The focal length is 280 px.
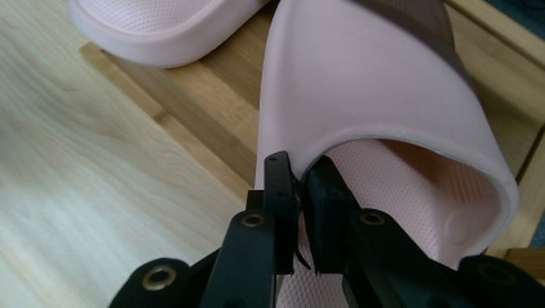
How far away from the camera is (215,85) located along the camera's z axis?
0.576 feet

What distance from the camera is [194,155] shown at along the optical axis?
35.3 centimetres

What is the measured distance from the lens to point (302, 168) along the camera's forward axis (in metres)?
0.096

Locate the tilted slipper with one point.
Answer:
(387, 96)

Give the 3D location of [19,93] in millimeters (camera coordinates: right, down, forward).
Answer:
(-323, -78, 355)

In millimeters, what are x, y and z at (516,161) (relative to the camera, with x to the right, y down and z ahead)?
(166, 5, 189)

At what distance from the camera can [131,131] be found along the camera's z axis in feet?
1.169

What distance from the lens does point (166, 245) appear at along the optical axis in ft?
1.044

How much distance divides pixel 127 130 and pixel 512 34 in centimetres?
41.1

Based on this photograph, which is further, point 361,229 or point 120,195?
point 120,195

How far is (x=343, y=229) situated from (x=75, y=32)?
47.7cm

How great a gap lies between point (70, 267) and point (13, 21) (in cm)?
35.0

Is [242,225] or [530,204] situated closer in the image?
[242,225]

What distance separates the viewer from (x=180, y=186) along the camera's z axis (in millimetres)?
342

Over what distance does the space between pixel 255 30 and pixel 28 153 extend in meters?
0.322

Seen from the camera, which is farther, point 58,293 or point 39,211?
point 39,211

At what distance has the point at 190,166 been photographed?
1.153 feet

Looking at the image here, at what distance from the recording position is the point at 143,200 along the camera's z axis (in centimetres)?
33.1
